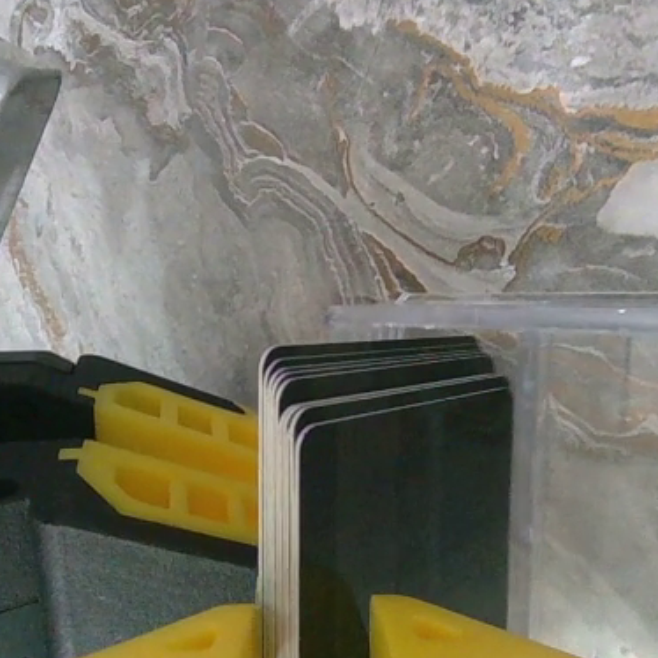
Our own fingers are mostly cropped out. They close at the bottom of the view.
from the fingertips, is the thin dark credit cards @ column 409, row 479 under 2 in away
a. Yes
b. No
a
